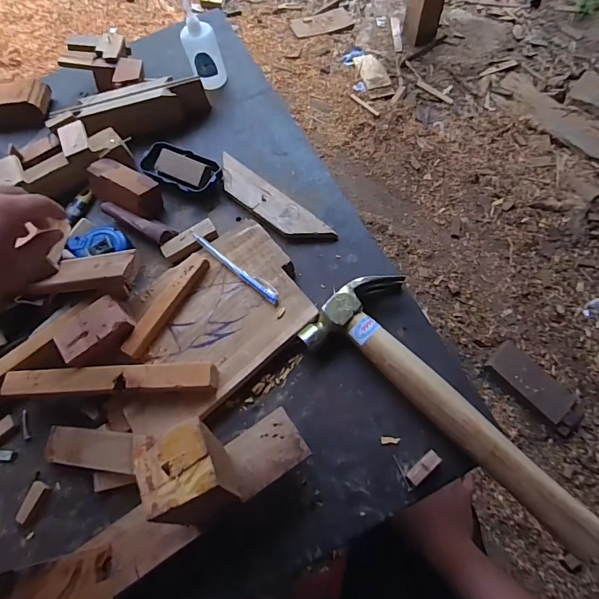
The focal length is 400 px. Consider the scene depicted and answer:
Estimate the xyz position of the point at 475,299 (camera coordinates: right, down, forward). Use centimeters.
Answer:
(53.7, -0.2, 120.8)

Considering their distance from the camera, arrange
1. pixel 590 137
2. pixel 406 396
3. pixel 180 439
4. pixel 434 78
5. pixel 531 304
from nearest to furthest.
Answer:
pixel 180 439 < pixel 406 396 < pixel 531 304 < pixel 590 137 < pixel 434 78

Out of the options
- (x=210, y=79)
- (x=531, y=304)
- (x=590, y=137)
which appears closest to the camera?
(x=210, y=79)

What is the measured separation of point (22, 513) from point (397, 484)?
349mm

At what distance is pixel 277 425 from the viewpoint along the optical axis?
361mm

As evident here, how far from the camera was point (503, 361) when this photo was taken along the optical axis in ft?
3.649

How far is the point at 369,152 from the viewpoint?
1.442 meters

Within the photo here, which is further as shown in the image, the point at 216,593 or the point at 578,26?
the point at 578,26

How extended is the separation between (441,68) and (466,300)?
3.415ft

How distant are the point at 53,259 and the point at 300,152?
1.066ft

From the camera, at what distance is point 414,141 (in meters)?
1.440

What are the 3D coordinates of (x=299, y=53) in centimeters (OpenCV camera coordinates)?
(-0.1, -107.6, 164.9)

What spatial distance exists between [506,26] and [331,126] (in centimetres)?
97.2

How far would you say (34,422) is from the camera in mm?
438

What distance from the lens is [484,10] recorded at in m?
1.714

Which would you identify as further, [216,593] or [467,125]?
[467,125]

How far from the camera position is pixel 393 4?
172.5 cm

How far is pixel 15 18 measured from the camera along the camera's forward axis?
176.0 centimetres

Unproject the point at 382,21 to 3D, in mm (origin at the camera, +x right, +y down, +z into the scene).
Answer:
(378, -1264, 1699)

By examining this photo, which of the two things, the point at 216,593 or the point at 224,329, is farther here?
the point at 216,593

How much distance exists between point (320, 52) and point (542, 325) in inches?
54.91

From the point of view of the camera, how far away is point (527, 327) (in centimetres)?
117.8

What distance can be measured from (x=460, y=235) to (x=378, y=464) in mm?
1078
